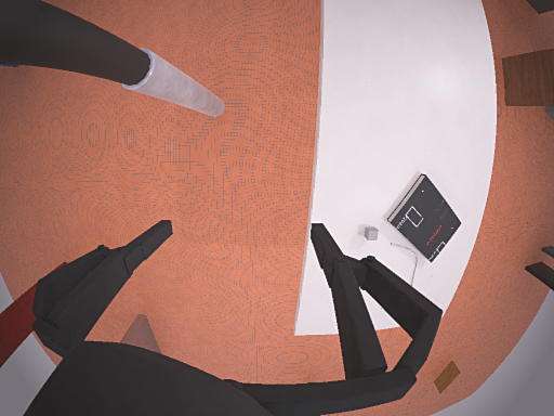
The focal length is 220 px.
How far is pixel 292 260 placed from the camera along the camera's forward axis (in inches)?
45.08

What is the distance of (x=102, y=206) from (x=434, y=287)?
63.34 inches

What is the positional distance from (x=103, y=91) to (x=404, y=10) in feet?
4.552

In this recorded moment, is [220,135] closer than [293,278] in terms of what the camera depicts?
Yes

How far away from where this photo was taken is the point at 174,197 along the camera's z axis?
1.044m

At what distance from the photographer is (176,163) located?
994mm

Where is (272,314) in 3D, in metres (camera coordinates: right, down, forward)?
(-0.030, 0.651, 1.259)

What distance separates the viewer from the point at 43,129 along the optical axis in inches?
34.89

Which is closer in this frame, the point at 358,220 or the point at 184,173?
the point at 358,220

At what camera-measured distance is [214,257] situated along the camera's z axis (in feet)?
3.740

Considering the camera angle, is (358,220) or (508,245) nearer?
(358,220)

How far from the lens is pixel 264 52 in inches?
33.33

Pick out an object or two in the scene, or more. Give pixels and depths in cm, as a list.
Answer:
- block (371,233): 41.4 cm
- book (425,218): 41.0 cm

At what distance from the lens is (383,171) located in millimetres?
399

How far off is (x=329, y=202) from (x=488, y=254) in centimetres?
179.1

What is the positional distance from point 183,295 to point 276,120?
112.3cm

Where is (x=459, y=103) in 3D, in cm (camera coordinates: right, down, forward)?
(41.6, -23.8, 34.9)

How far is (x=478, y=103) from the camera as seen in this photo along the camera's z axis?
1.130ft
